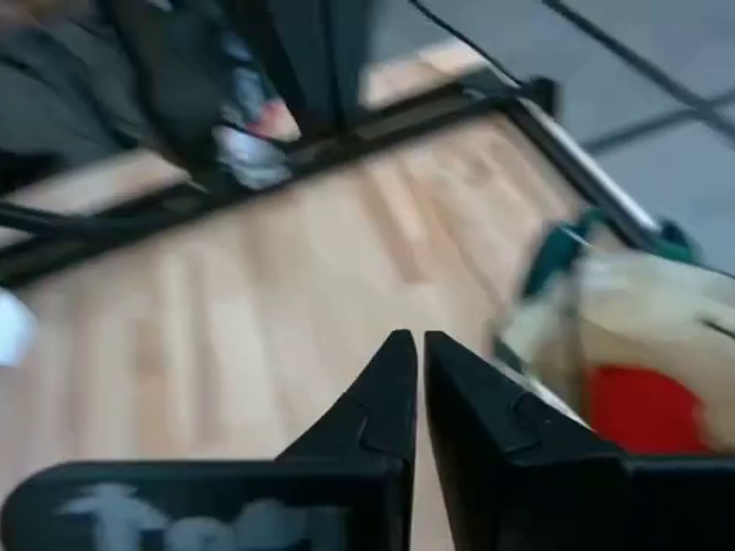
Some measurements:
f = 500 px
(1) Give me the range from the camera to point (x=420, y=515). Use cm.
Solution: 36.5 cm.
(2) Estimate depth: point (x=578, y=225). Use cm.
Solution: 28.7 cm.
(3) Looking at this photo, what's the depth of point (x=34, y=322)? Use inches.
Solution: 22.0 in.
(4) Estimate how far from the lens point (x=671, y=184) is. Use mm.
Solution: 1552 mm.
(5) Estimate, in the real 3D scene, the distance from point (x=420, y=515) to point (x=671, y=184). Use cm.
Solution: 158.1 cm.
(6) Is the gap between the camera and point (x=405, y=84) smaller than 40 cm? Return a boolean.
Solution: False
